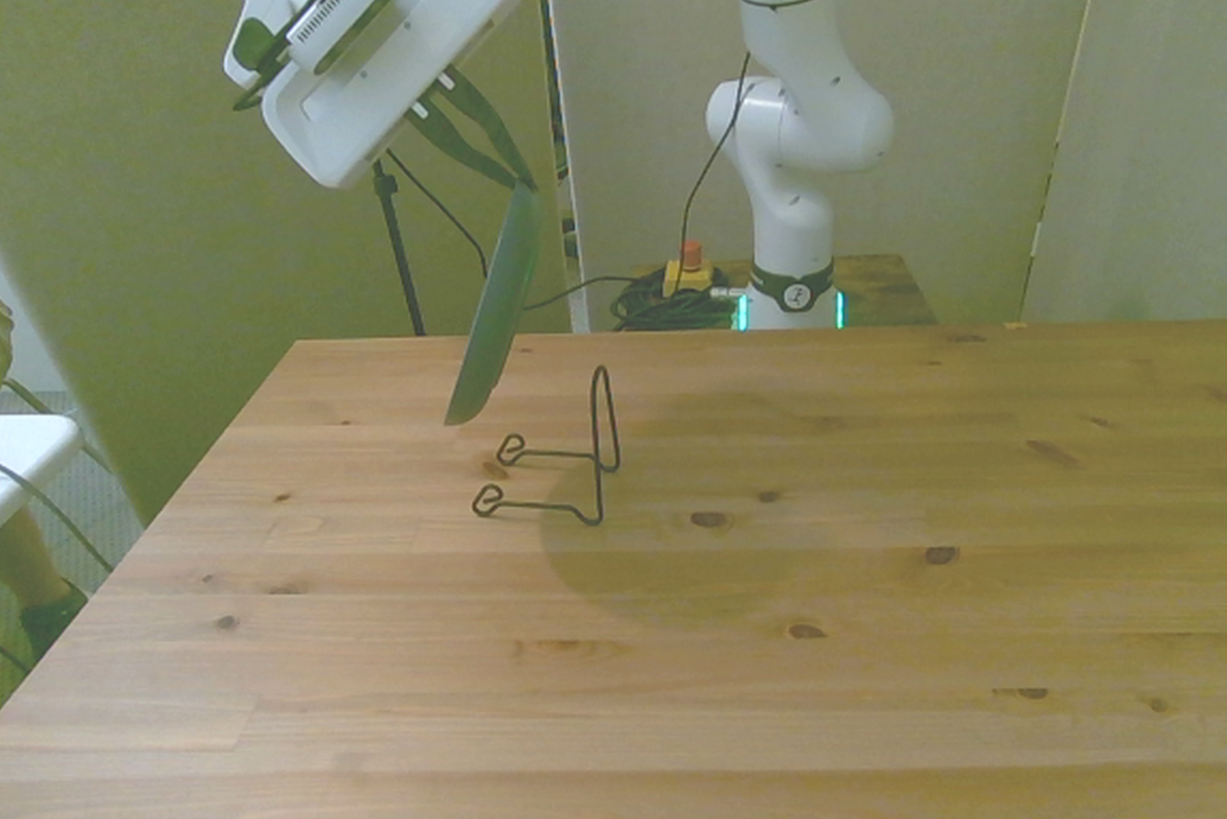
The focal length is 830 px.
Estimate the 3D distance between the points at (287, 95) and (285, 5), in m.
0.057
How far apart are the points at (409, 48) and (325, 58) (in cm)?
5.7
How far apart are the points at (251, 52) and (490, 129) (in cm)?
15.9
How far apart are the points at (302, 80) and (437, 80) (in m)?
0.090
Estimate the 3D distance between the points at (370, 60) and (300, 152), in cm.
7.9
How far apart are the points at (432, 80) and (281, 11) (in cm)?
10.0
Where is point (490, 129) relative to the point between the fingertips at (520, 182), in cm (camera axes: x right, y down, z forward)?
-1.8, -3.3, -1.9
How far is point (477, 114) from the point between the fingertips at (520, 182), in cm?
5.4
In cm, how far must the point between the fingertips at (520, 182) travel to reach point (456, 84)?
7.8
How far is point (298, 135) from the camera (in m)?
0.572
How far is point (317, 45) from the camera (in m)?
0.561
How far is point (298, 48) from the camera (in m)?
0.553
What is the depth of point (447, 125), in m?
0.585
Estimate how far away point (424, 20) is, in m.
0.564
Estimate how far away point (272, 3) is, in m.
0.537
